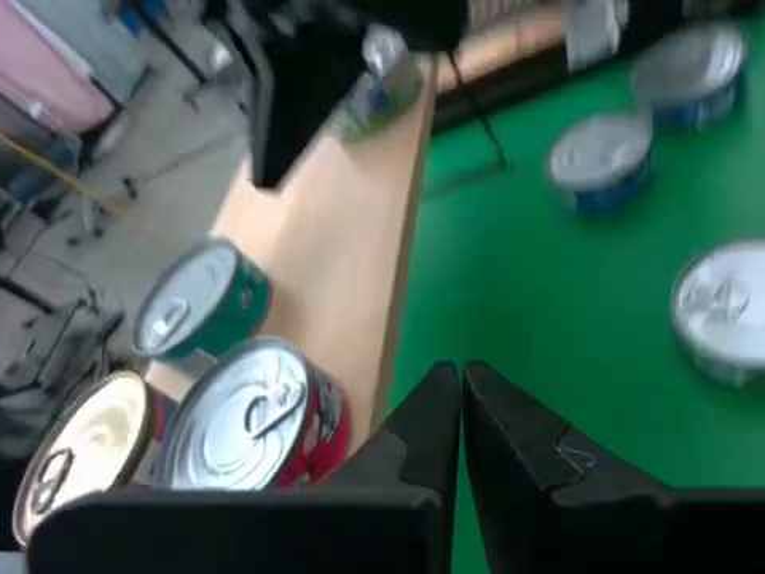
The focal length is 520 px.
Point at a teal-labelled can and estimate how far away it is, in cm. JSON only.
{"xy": [204, 308], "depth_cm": 29.0}
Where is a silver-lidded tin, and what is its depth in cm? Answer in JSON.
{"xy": [601, 152], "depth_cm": 41.2}
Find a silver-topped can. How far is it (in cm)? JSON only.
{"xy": [689, 70], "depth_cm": 41.5}
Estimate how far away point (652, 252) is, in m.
0.373
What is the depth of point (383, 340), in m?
0.250
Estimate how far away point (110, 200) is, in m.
3.882
